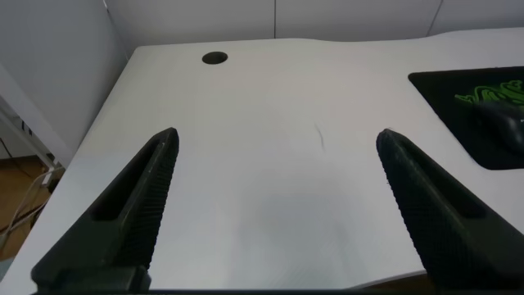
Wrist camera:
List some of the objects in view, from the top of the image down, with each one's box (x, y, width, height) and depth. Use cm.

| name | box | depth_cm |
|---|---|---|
| black mouse pad | [409, 66, 115, 104] | 48.1 |
| black computer mouse | [474, 102, 50, 54] | 38.8 |

